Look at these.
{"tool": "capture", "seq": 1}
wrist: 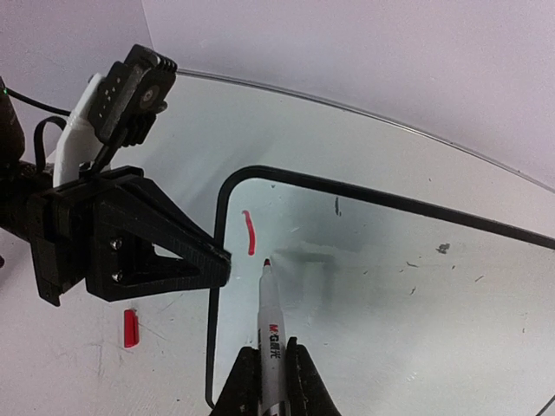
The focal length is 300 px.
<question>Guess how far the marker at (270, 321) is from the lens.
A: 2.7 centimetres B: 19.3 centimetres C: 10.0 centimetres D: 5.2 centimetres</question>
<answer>C</answer>
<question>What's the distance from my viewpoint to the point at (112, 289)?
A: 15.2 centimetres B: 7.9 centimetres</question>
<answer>A</answer>
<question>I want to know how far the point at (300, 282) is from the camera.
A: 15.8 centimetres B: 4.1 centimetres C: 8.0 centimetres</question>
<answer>A</answer>
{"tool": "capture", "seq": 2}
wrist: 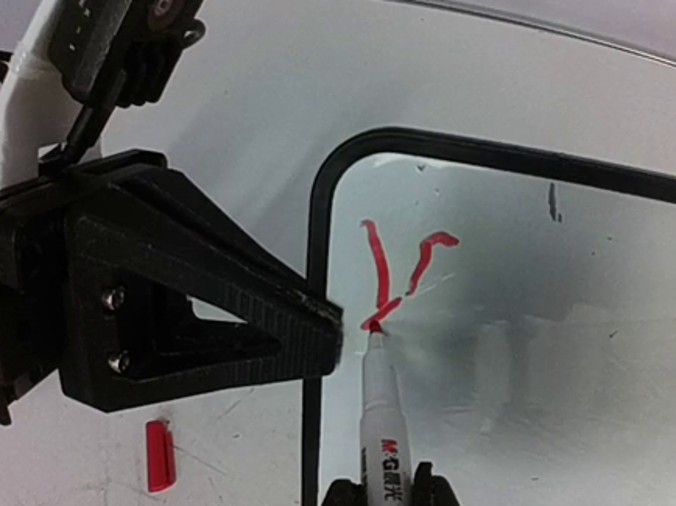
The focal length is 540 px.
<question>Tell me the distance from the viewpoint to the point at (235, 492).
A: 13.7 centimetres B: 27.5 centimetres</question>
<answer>B</answer>
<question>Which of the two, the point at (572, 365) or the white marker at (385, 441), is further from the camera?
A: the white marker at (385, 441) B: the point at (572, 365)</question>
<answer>B</answer>
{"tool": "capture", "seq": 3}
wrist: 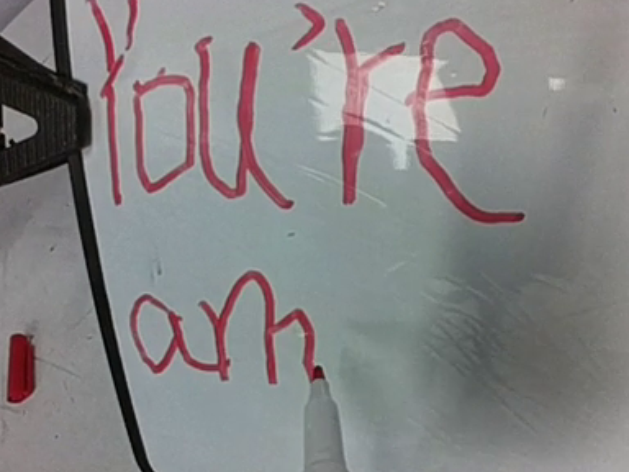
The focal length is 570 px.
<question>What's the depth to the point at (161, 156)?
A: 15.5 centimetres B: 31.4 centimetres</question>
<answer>A</answer>
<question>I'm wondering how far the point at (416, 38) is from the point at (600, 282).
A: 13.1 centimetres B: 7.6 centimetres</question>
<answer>B</answer>
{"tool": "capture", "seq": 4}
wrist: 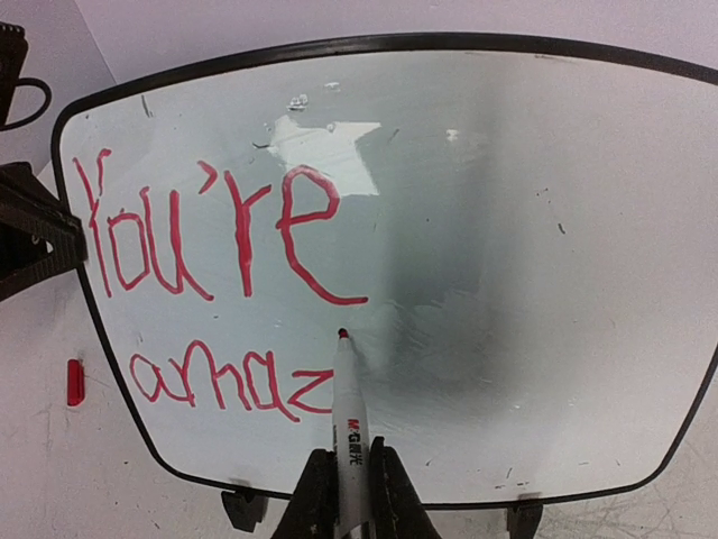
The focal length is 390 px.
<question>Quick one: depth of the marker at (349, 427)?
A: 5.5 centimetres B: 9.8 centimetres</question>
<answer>B</answer>
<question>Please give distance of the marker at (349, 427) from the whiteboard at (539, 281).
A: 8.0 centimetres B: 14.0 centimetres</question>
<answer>A</answer>
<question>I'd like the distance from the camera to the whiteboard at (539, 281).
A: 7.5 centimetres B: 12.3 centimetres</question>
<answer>B</answer>
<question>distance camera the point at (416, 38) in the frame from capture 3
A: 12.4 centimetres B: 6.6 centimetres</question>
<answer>A</answer>
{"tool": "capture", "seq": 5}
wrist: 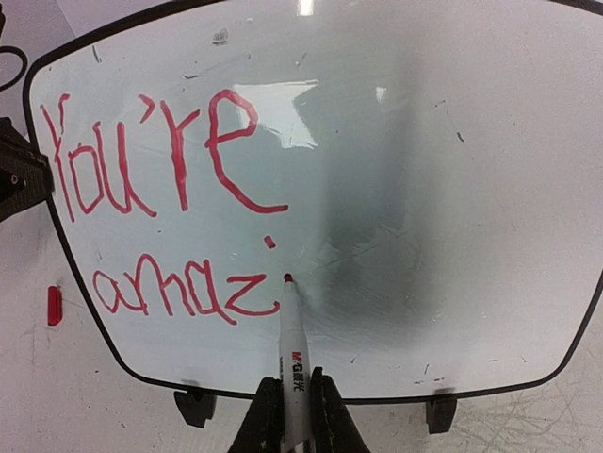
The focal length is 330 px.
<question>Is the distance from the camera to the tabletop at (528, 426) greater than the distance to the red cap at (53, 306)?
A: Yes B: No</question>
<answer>B</answer>
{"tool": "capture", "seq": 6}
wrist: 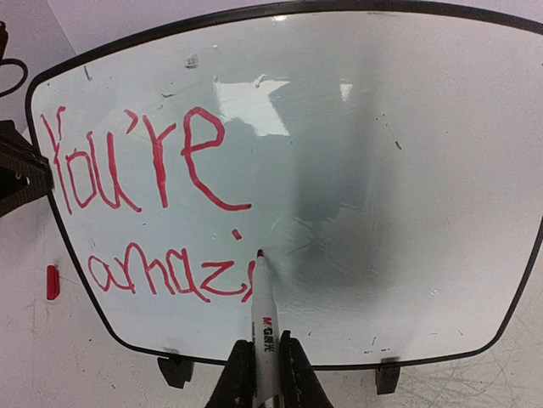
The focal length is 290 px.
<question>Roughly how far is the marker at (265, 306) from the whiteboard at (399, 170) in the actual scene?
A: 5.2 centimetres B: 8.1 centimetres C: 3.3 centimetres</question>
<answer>B</answer>
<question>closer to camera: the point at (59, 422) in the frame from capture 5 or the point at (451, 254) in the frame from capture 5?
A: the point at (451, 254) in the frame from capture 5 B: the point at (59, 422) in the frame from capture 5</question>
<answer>A</answer>
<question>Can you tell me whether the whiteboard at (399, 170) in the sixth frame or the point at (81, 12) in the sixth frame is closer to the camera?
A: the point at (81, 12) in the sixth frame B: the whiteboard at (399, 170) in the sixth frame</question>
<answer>B</answer>
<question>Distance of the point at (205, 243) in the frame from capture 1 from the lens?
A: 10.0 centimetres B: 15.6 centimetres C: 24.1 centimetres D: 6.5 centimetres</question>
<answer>B</answer>
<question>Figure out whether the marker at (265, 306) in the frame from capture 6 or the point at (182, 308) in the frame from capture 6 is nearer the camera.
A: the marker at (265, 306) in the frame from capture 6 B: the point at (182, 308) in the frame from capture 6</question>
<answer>A</answer>
